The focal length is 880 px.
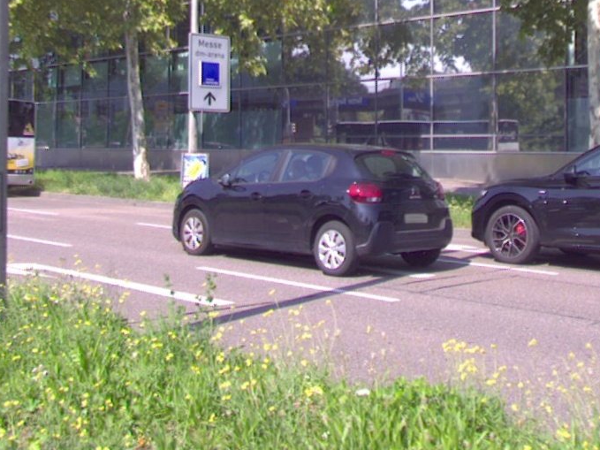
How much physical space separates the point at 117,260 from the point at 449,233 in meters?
4.50

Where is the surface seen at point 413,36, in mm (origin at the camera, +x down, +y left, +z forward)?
(-7654, -4792, 36112)

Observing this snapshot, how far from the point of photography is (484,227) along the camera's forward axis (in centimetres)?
891

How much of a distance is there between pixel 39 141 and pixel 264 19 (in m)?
7.26

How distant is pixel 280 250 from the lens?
10581mm

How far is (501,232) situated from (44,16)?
24390 mm

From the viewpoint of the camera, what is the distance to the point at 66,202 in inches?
979

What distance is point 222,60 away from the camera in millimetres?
22584

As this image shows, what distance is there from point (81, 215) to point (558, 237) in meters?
12.6

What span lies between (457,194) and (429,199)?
12.4 inches

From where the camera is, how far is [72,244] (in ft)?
43.5

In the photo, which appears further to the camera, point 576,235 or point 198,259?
point 198,259

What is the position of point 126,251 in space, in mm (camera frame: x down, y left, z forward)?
(325, 2356, 12415)

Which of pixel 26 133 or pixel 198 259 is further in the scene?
pixel 26 133

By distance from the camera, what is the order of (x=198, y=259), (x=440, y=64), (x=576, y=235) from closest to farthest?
(x=576, y=235) → (x=198, y=259) → (x=440, y=64)

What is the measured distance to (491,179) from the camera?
930 cm

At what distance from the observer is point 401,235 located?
359 inches

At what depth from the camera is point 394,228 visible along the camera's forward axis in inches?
367

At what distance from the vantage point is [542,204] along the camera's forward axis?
11.2 metres

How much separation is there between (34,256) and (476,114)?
55.6m

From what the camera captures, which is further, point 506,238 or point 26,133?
point 26,133

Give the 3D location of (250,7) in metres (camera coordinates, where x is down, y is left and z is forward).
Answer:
(-5.74, 1.34, 23.63)

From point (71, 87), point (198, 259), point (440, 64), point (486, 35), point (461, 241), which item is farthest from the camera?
point (71, 87)
